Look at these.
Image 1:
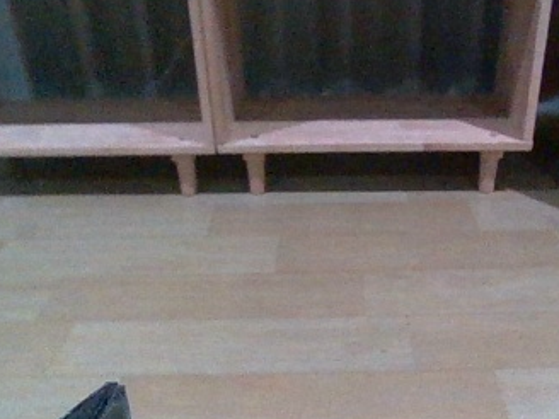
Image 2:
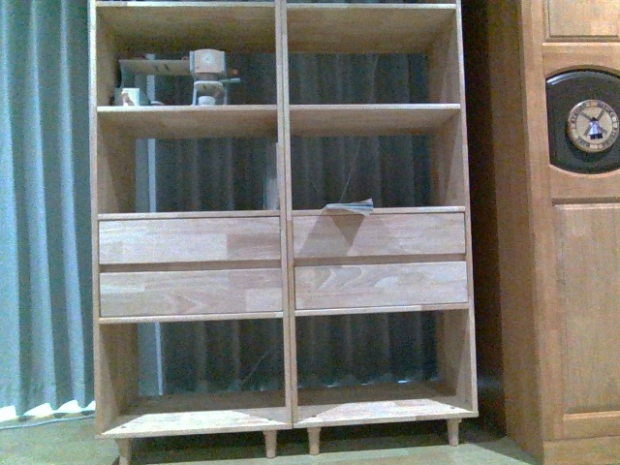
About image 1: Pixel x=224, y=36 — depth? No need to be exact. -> About 1.3 m.
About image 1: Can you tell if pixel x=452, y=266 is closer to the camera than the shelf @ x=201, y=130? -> Yes.
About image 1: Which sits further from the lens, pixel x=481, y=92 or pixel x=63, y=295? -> Pixel x=481, y=92.
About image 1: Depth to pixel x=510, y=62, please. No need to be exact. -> About 1.3 m.
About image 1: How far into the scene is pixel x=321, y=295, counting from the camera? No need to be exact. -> About 1.0 m.
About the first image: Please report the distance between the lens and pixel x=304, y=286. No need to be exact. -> About 1.1 m.
